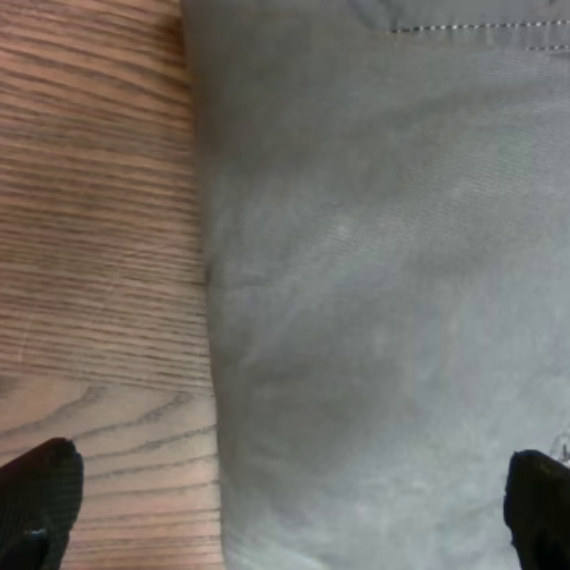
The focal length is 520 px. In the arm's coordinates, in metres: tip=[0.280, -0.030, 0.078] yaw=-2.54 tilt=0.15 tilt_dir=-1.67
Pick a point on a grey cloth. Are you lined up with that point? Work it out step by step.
Grey cloth: at (505, 219)
Spot straight below the gripper: (271, 300)
Offset right in the picture ≈ 0.079 m
Offset up in the picture ≈ 0.028 m
Picture right, in the arm's axes = (cos(yaw), sin(yaw)) = (cos(-2.54), sin(-2.54)) = (-0.824, -0.566)
Picture up, in the arm's axes = (-sin(yaw), cos(yaw)) = (0.566, -0.824)
Move = offset right * picture right + offset up * picture up = 0.079 * (-0.824, -0.566) + 0.028 * (0.566, -0.824) = (-0.049, -0.068) m
New position = tip + move = (0.280, -0.030) + (-0.049, -0.068) = (0.231, -0.098) m
Distance to move = sqrt((-0.049)^2 + (-0.068)^2) = 0.084 m
Lined up (within 0.02 m)? 0.084 >= 0.02, so no
